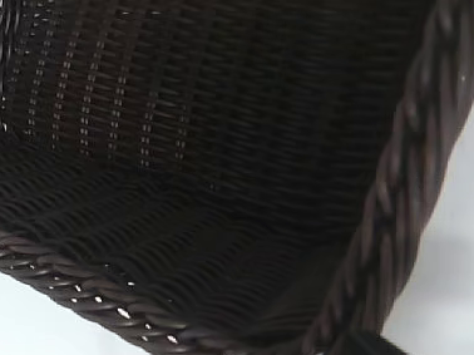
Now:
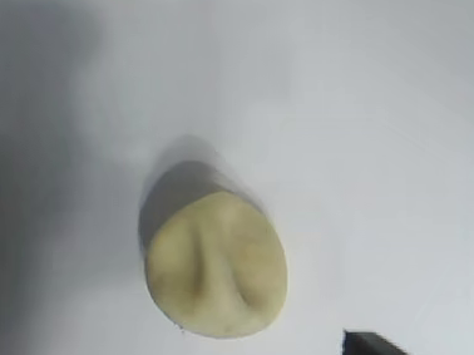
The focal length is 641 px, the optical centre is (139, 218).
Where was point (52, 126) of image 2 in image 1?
out of view
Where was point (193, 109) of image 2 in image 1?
out of view
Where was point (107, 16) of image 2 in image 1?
out of view
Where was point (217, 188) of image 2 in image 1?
out of view
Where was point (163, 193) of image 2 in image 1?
out of view
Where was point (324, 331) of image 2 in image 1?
out of view
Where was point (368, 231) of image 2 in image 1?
out of view
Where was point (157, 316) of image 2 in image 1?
out of view
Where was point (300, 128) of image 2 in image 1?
out of view
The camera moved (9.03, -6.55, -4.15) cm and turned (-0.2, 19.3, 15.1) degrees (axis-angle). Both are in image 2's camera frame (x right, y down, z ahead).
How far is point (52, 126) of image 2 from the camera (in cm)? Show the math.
Match in image 1: out of view, so can't triangulate
Estimated depth ~ 31.4 cm
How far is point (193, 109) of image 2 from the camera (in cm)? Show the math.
Match in image 1: out of view, so can't triangulate
Estimated depth ~ 30.0 cm
